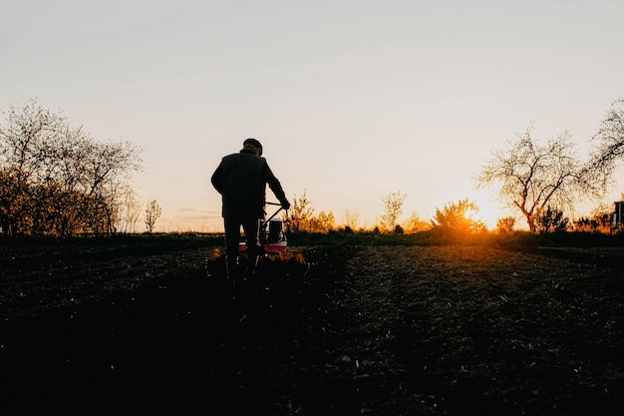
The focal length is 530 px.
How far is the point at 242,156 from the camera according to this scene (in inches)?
318

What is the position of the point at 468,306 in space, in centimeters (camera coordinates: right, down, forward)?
(196, 124, 673)

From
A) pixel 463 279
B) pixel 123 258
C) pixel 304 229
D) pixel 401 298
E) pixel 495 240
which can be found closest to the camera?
pixel 401 298

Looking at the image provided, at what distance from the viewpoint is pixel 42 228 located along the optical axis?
832 inches

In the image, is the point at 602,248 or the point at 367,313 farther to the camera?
the point at 602,248

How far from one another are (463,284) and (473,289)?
0.45m

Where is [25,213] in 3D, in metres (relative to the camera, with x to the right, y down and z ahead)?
(-11.01, 0.23, 20.55)

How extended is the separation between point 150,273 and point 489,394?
7466 mm

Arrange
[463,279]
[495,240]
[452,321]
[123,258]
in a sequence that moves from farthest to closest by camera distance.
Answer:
[495,240], [123,258], [463,279], [452,321]

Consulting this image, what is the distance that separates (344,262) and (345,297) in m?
3.89

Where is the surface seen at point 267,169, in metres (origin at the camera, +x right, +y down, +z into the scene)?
(-0.68, -0.59, 8.16)

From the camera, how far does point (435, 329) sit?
575 cm

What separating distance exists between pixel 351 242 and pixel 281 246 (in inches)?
330

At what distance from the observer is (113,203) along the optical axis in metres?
22.3

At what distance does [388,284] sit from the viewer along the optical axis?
868cm

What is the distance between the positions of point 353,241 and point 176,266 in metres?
8.50

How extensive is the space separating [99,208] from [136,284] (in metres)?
14.4

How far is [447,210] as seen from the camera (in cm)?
2062

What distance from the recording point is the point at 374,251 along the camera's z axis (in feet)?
47.9

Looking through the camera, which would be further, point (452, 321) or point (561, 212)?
point (561, 212)

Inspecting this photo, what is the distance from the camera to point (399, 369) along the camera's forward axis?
15.0 ft

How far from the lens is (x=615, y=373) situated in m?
4.16

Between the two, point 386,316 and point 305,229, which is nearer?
point 386,316
